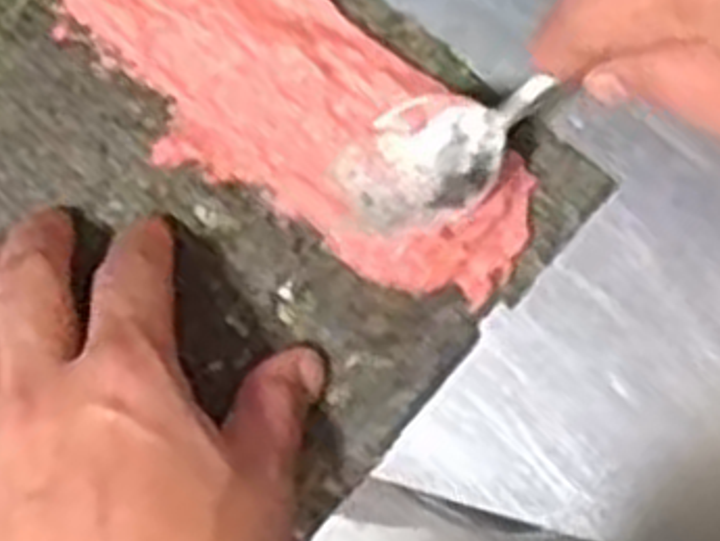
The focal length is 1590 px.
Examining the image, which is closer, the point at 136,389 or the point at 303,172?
the point at 136,389

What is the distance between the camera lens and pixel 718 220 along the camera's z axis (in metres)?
0.501

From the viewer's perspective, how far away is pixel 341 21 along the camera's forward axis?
1.659 ft

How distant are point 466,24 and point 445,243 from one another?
0.251 ft

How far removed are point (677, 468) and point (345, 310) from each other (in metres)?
0.113

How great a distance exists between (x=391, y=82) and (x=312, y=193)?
43mm

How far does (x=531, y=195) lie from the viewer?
0.502 m

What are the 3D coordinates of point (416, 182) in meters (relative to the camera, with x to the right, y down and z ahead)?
(0.016, -0.026, 0.463)

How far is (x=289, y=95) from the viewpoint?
1.649 ft

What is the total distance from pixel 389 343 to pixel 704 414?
0.100 m

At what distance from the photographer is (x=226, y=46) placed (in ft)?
1.652

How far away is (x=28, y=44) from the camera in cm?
51.6

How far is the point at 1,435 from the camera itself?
0.420 metres

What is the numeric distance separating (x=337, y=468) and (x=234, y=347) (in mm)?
50

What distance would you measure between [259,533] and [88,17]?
0.604 feet

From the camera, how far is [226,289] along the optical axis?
1.648 feet

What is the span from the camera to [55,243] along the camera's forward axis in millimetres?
475

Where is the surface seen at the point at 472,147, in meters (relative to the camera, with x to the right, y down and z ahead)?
(0.031, -0.034, 0.445)

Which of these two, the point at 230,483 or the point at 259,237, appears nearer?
the point at 230,483

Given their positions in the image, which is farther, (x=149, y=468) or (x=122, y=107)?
(x=122, y=107)

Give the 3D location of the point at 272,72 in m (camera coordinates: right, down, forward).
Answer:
(-0.028, -0.063, 0.502)
